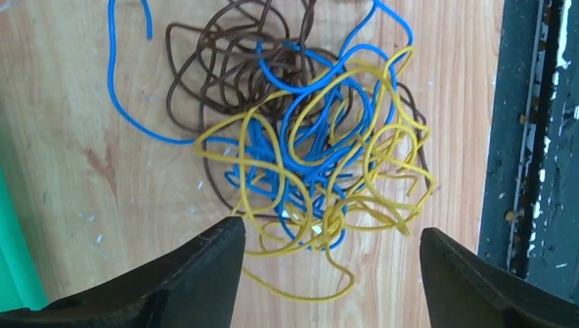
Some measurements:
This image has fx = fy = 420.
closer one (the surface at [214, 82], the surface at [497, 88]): surface at [214, 82]
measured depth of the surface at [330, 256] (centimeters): 23.2
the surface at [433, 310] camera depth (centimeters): 11.9
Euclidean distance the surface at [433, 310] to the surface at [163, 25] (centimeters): 15.9
